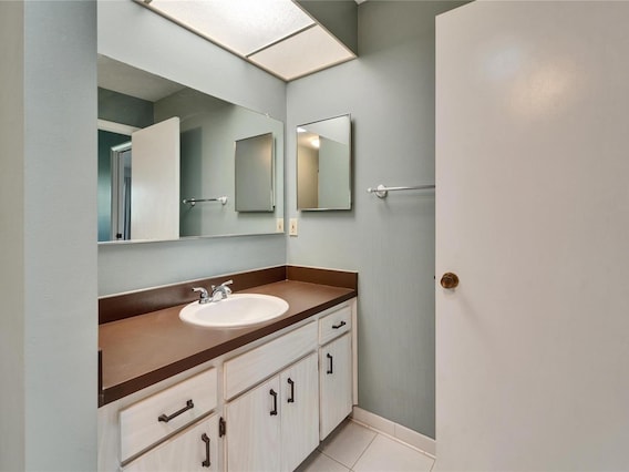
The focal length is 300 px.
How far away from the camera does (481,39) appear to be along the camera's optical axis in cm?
109

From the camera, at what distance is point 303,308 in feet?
4.32

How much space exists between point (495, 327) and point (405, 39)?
1.43 meters

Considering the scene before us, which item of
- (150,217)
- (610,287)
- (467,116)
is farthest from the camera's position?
(150,217)

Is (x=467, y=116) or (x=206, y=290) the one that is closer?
(x=467, y=116)

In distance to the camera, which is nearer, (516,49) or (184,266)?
(516,49)

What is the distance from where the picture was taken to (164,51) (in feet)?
4.38

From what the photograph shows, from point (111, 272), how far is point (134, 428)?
0.66 metres

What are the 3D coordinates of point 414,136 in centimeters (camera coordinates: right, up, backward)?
(51, 50, -149)

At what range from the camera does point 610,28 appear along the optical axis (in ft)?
2.91

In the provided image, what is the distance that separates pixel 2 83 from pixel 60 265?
372mm

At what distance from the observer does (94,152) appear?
593 millimetres

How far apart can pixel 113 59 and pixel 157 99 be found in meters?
0.20

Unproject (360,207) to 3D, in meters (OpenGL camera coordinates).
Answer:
(0.27, 0.16, -1.69)

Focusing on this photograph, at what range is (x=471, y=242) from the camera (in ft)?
3.67

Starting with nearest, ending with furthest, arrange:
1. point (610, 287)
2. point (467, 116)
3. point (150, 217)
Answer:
point (610, 287) → point (467, 116) → point (150, 217)

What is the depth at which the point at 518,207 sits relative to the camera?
1.03m

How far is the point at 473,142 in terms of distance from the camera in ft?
3.64

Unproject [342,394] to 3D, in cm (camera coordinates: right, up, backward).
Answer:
(15, -86, -159)

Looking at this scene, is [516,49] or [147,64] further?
[147,64]

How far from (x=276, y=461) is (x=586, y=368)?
1149 millimetres

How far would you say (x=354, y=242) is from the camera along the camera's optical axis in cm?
171

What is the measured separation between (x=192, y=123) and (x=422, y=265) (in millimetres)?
1343
